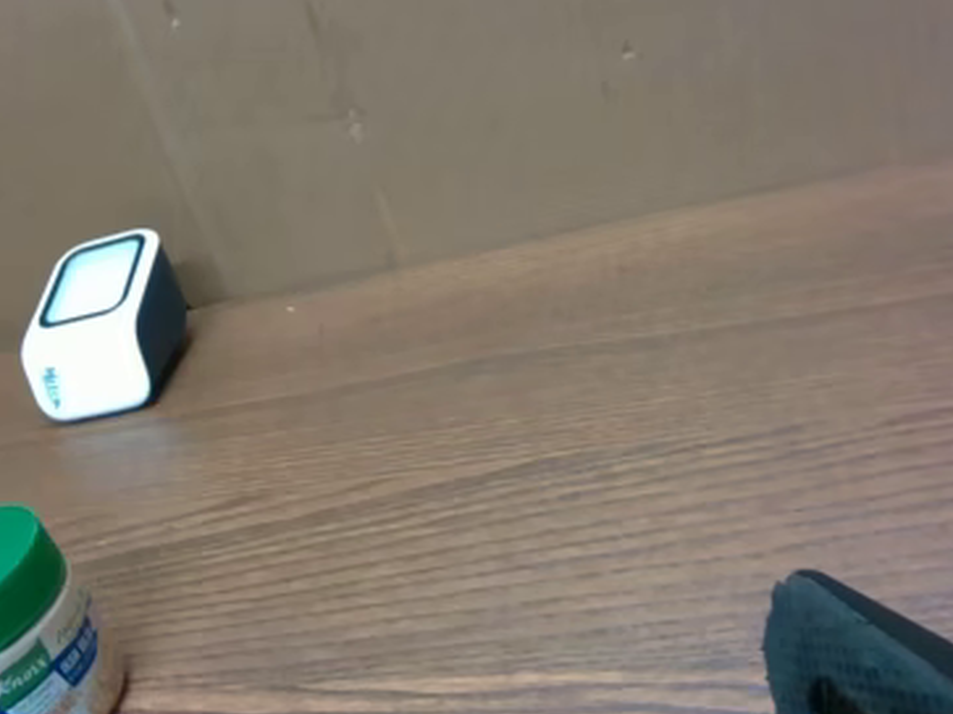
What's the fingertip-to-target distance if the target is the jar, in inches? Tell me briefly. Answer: Distance from the fingertips to the jar: 10.4 inches.
